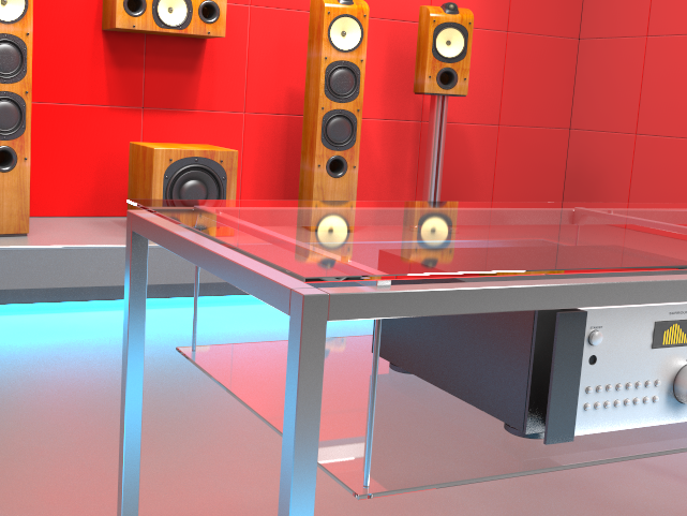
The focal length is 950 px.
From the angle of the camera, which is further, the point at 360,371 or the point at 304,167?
the point at 304,167

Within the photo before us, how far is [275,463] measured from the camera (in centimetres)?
220

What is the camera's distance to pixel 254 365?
1.28 meters

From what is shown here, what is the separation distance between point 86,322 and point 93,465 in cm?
132

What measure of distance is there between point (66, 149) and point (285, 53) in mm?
1149

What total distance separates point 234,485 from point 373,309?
1.32 meters

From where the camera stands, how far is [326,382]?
48.4 inches

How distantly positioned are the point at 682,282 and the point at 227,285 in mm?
3067

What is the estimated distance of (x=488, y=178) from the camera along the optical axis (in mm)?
5251

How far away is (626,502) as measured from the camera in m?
2.15

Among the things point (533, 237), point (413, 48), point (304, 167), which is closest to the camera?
point (533, 237)

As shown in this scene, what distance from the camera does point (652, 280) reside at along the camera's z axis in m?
1.01

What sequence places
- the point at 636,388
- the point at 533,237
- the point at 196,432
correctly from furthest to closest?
1. the point at 196,432
2. the point at 533,237
3. the point at 636,388

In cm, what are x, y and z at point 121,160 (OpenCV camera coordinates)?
(-101, -44, 426)

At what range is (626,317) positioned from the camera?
1.06 meters

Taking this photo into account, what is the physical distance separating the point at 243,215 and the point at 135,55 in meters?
3.23

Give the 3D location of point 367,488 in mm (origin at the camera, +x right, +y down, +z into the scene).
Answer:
(22, 218, 905)

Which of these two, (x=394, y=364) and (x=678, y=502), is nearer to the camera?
(x=394, y=364)

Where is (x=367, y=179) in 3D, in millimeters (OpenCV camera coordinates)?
(120, -402, 4888)

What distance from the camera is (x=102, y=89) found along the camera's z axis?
13.6 feet

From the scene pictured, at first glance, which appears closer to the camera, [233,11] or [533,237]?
[533,237]

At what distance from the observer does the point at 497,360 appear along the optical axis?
108 cm

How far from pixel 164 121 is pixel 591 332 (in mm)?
3529
